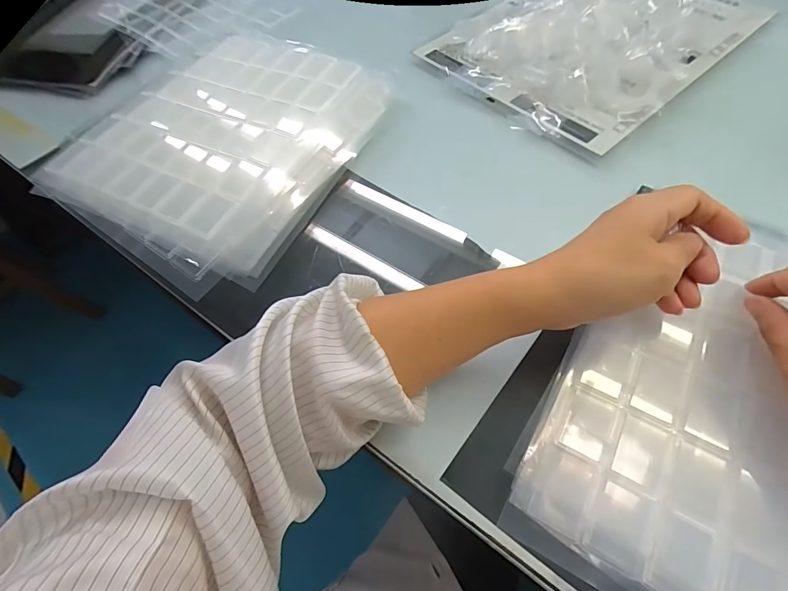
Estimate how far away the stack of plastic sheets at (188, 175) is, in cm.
38.9
